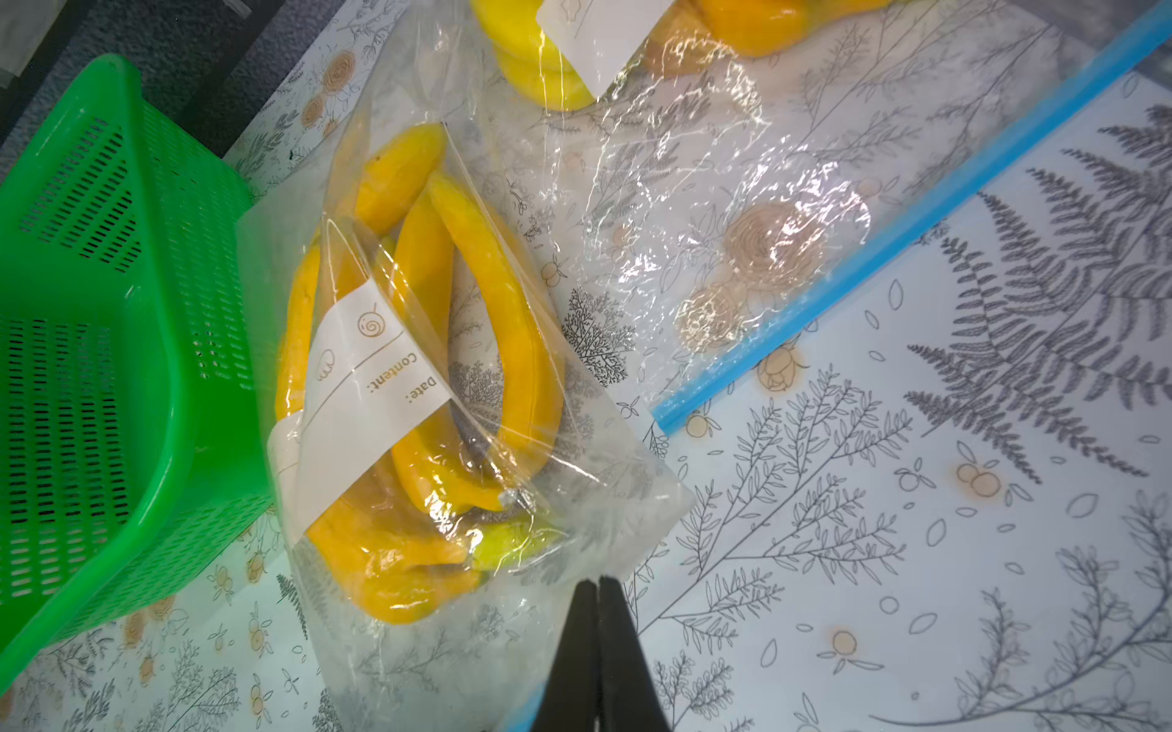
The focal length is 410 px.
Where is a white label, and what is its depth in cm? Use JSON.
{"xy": [596, 32], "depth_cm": 19.7}
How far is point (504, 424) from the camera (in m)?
0.201
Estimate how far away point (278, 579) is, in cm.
28.5
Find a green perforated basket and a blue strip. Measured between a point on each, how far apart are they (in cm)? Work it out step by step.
Green perforated basket: pixel (132, 453), depth: about 36.2 cm
Blue strip: pixel (1023, 128), depth: about 16.9 cm
Gap in the image plane: about 60.7 cm
Depth gap = 36.2 - 16.9 = 19.3 cm
Straight-line distance = sqrt(gap in the image plane^2 + depth gap^2) = sqrt(60.7^2 + 19.3^2) = 63.7 cm
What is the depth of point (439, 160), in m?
0.254
